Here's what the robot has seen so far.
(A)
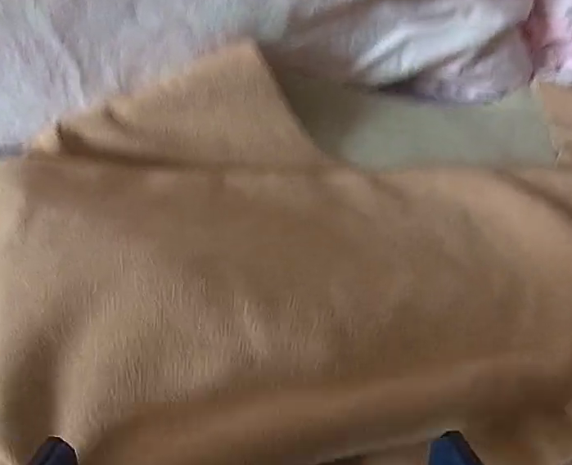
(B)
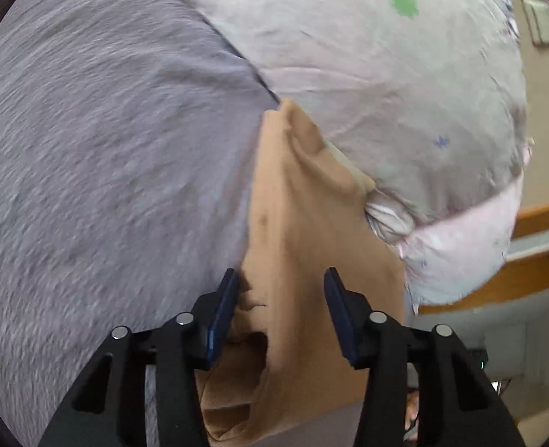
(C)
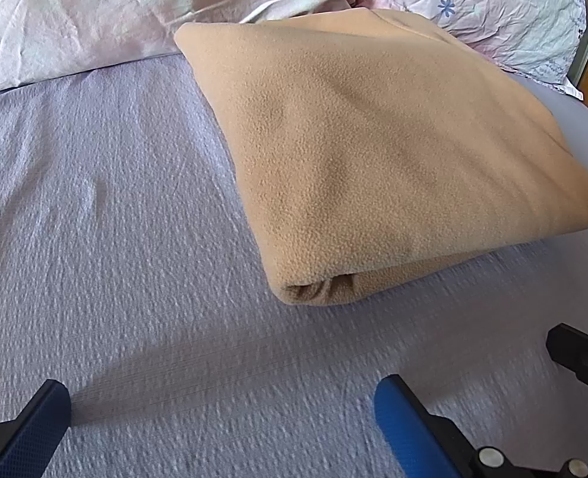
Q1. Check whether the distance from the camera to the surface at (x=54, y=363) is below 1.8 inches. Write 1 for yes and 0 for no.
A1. 0

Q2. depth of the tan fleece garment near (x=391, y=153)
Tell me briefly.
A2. Looks like 4.8 inches.

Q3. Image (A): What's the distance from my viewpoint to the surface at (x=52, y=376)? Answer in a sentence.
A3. The camera is 4.9 inches from the surface at (x=52, y=376).

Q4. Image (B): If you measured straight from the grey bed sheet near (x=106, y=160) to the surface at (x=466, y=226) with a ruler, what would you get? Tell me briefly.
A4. 16.9 inches

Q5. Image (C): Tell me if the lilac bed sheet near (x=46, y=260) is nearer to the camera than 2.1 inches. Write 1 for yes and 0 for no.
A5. 0

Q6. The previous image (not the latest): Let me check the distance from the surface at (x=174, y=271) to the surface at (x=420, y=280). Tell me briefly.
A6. Around 20.7 inches.

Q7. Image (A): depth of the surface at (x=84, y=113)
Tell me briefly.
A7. 8.4 inches, roughly.

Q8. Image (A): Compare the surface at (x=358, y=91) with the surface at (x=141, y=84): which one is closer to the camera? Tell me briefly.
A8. The surface at (x=141, y=84), it seems.

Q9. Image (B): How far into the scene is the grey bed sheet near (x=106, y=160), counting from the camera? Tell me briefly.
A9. Estimated at 3.1 inches.

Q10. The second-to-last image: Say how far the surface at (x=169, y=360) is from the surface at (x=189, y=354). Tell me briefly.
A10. Somewhere around 0.3 inches.

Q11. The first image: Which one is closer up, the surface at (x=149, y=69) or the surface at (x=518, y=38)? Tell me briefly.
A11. The surface at (x=149, y=69), it seems.

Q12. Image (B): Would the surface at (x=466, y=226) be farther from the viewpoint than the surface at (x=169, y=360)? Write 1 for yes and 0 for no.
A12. 1

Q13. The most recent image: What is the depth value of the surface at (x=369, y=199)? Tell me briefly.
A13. Around 4.4 inches.

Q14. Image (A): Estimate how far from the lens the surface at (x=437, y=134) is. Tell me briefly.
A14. About 10.7 inches.

